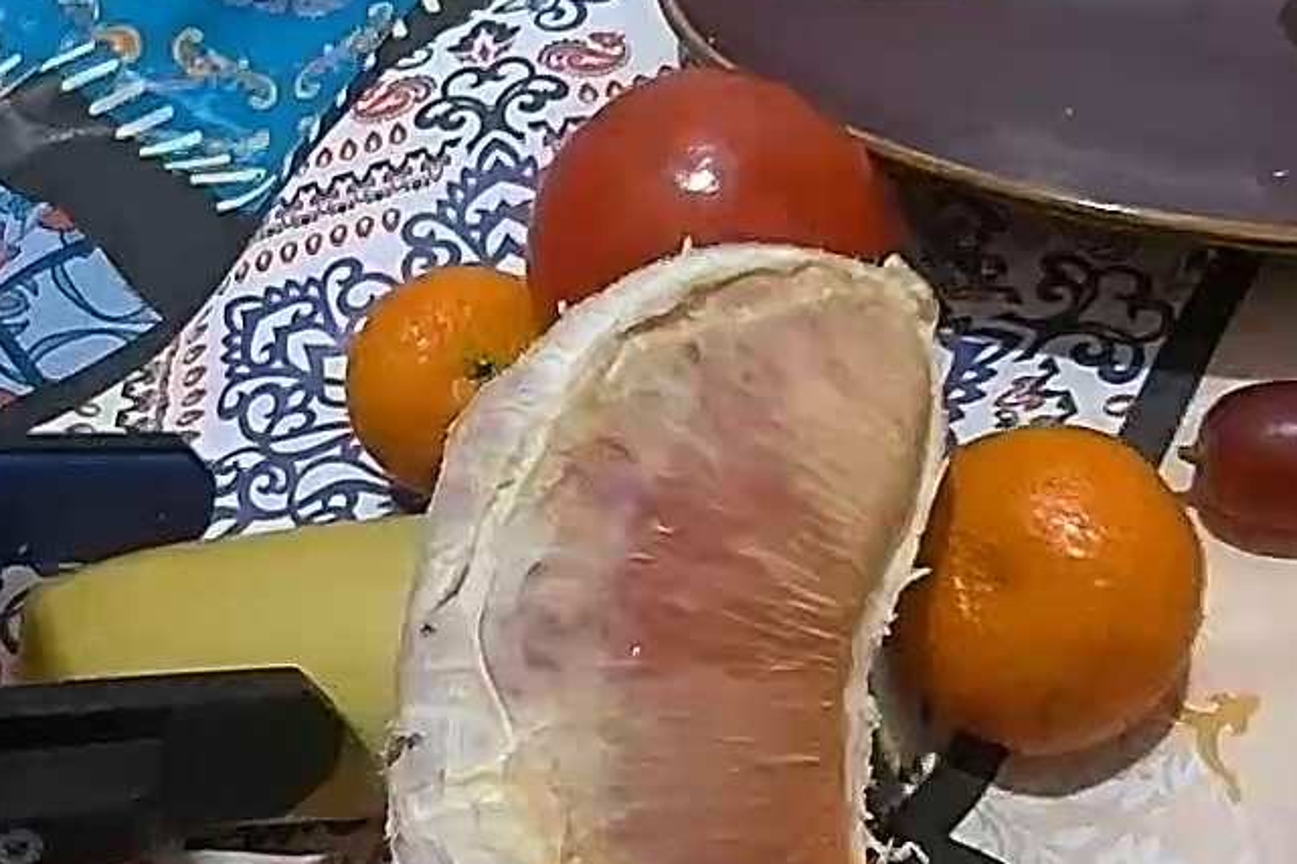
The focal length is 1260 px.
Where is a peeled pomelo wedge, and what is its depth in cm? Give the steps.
Position in the image: (684, 500)
Edges: (389, 792), (862, 789)
Apparent size = √((862 - 389)² + (792 - 789)²) = 473 px
Real size ≈ 4.4 cm
Distance = focal length · real size / apparent size = 1260 · 4.4 / 473 = 11.7 cm
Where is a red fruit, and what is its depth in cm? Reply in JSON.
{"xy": [707, 154], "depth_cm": 14.5}
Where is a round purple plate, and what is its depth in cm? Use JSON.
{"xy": [1121, 53], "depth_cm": 20.4}
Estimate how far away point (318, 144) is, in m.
0.230
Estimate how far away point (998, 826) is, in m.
0.137
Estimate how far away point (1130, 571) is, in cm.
12.6
